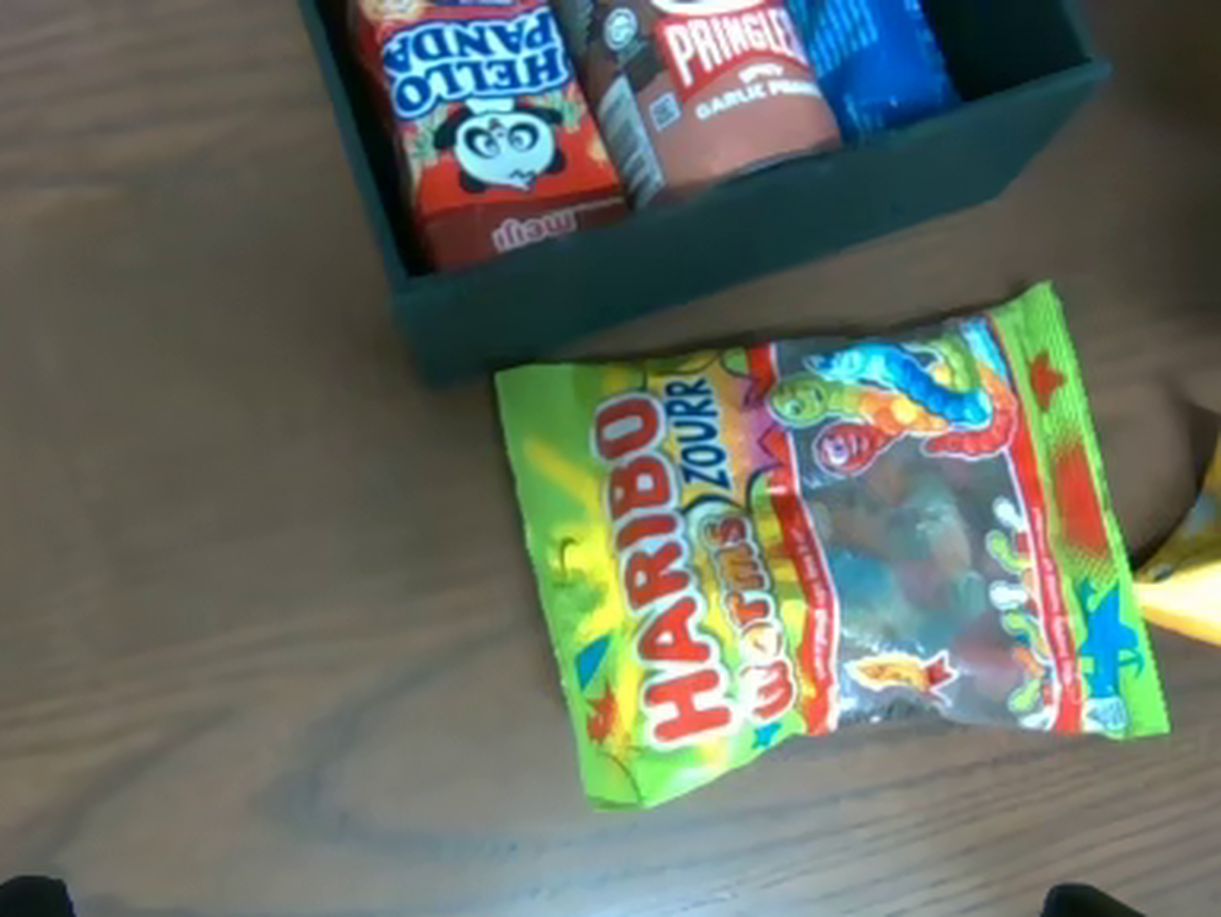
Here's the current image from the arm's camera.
[INFO] the green haribo gummy bag width, estimated (inches): 4.7
[INFO] the green haribo gummy bag major axis length (inches): 6.9
